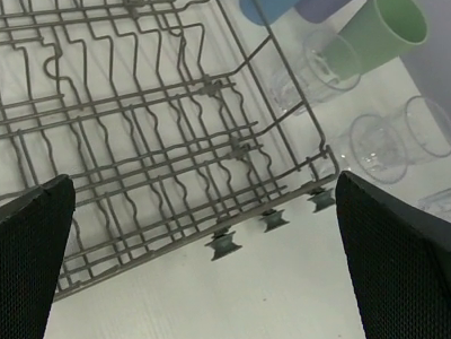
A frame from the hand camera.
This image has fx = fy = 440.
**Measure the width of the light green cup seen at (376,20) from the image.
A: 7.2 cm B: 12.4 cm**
A

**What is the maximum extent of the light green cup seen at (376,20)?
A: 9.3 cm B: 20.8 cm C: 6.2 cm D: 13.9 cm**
D

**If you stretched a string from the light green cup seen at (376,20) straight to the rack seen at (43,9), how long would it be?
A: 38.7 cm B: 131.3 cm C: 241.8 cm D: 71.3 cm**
A

